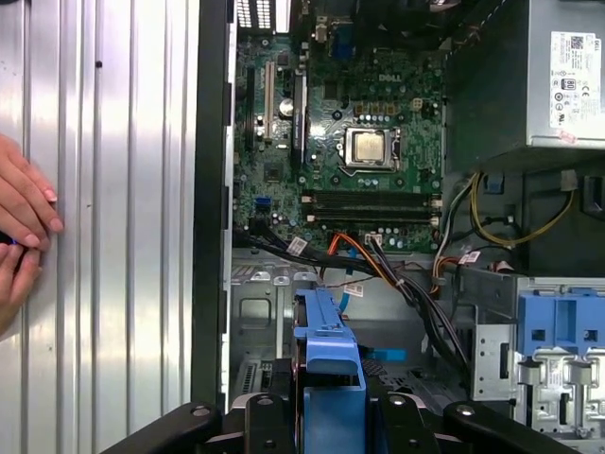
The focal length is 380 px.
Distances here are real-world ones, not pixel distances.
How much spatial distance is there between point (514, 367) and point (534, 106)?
21.1cm

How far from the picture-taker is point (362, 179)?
1.431 feet

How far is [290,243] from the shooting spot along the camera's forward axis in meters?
0.363

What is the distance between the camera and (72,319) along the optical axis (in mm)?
433

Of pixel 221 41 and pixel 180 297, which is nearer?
pixel 221 41

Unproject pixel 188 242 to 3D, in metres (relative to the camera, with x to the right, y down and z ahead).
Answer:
(-0.132, 0.012, 0.441)

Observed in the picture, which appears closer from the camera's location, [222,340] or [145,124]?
[222,340]

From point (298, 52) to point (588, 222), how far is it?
0.348 meters

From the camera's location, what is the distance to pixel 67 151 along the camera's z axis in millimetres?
434

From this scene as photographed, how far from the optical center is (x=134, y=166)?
17.28 inches

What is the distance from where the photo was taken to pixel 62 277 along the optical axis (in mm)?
433

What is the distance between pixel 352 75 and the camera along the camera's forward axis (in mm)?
437

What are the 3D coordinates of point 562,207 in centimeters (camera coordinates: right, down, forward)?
(26.8, -2.5, 37.8)

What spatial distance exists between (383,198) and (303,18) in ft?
0.694

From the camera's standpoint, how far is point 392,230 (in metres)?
0.435

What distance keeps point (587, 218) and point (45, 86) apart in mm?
597

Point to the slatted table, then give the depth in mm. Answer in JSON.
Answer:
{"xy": [105, 189], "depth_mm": 437}

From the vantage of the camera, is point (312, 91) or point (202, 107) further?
point (312, 91)
